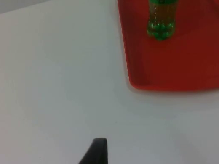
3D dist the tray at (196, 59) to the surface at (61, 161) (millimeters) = 333
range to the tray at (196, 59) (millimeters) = 535
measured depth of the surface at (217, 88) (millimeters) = 463
